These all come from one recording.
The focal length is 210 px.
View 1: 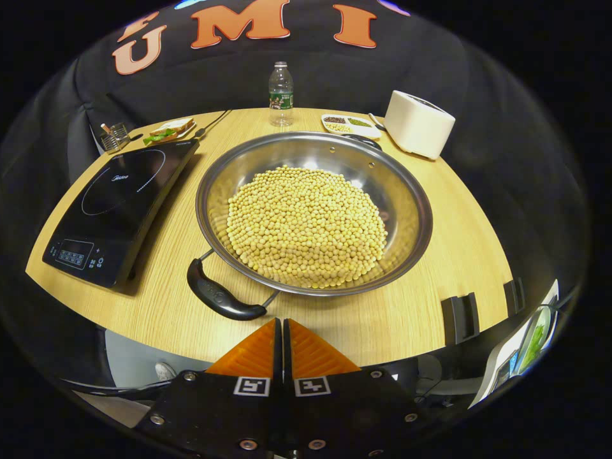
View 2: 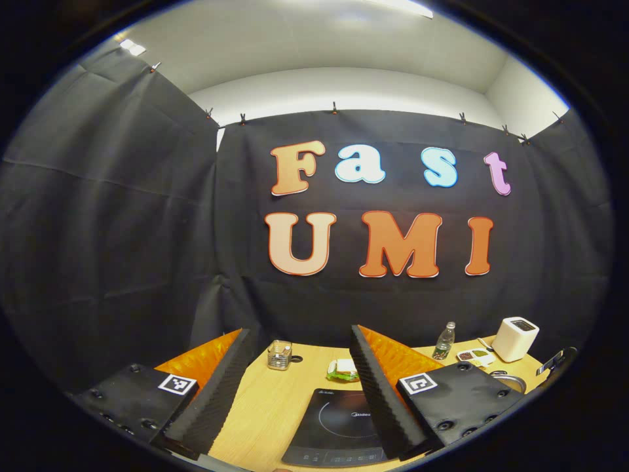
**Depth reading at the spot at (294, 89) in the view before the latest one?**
23.1 in.

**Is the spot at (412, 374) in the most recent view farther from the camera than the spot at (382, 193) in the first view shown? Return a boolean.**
False

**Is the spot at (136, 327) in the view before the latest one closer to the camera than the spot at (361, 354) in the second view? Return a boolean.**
False

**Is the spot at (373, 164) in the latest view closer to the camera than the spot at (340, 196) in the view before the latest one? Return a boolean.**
False

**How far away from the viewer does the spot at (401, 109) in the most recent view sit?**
35.7 in.

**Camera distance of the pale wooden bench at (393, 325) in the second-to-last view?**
7.4 in.

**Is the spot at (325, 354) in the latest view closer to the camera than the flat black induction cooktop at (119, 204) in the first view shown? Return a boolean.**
False

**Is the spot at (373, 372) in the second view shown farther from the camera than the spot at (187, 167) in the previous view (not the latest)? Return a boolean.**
False

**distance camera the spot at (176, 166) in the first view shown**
10.7 in.

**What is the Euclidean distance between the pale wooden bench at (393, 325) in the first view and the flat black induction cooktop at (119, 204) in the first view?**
16.1 in.

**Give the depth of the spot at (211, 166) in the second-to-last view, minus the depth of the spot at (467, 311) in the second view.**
-18.9 in.

